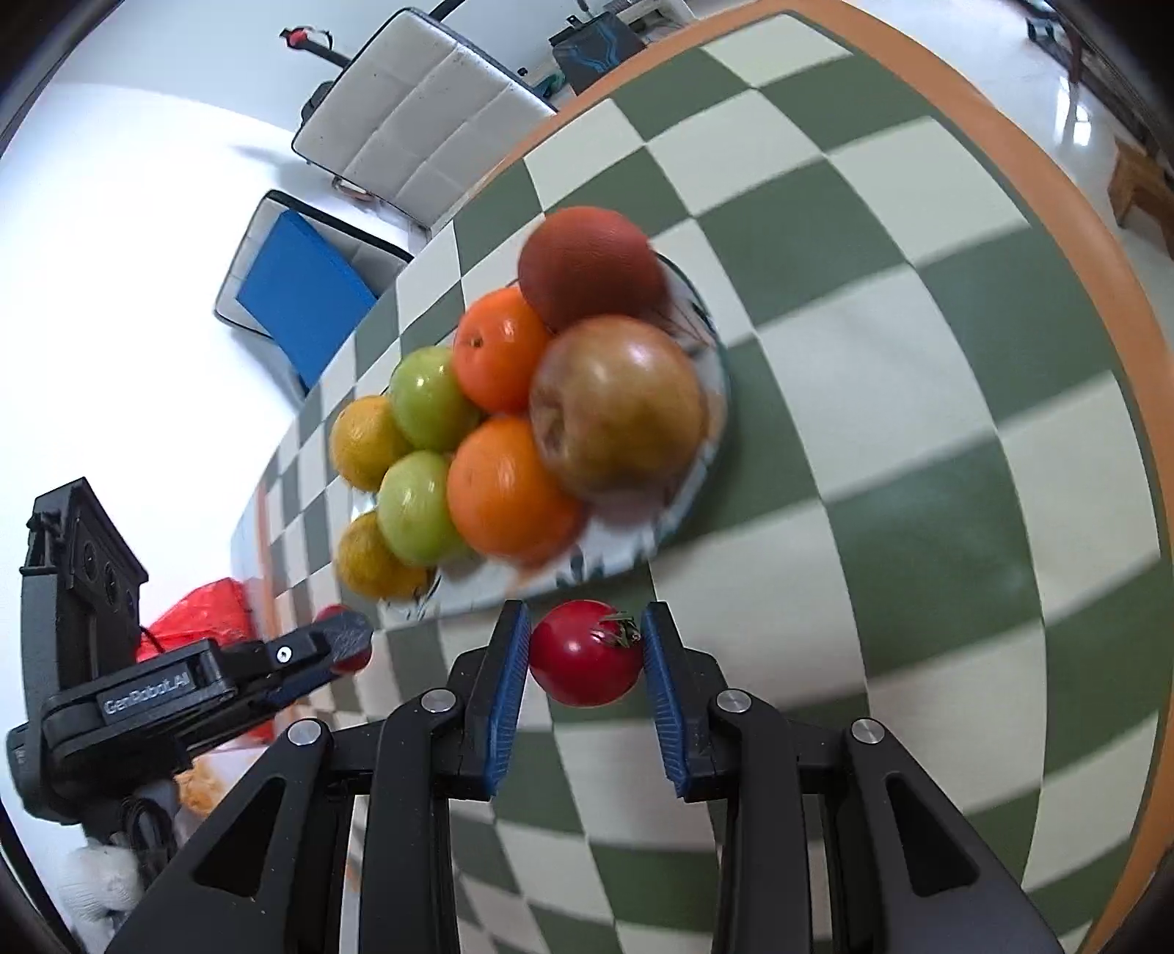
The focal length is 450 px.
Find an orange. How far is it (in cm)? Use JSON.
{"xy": [511, 511], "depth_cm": 17.8}
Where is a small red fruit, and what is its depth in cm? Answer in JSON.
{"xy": [585, 647], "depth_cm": 11.5}
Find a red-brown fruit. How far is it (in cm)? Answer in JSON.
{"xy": [585, 263], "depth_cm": 14.5}
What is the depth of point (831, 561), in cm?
15.4
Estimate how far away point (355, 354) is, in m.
0.385
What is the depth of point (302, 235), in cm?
69.4
